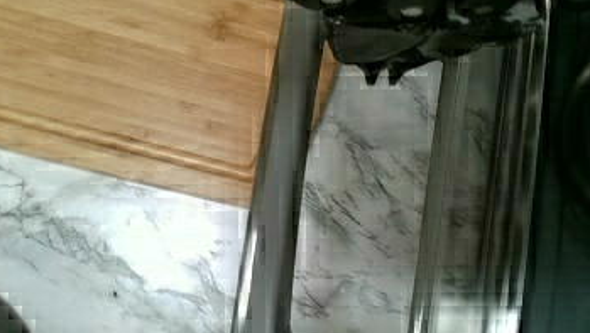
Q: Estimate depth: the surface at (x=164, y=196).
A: 33.1 cm
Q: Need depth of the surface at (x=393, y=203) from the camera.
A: 34.4 cm
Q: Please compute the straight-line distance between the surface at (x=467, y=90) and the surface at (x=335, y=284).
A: 15.7 cm
